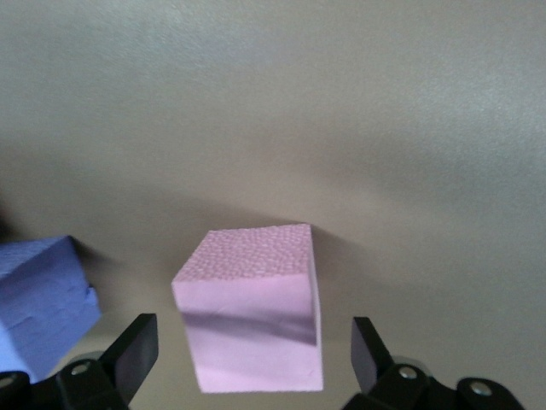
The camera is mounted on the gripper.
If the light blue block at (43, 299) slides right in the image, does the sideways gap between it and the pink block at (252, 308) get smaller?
Yes.

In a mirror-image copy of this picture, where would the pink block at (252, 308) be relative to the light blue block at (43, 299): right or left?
Left.

